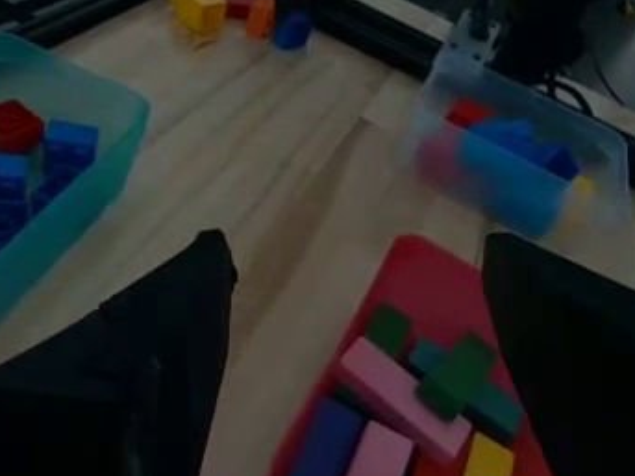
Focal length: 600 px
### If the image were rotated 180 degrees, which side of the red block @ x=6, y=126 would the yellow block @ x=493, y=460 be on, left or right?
Left.

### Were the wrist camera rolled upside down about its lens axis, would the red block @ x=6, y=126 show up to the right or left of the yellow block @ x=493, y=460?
Right.

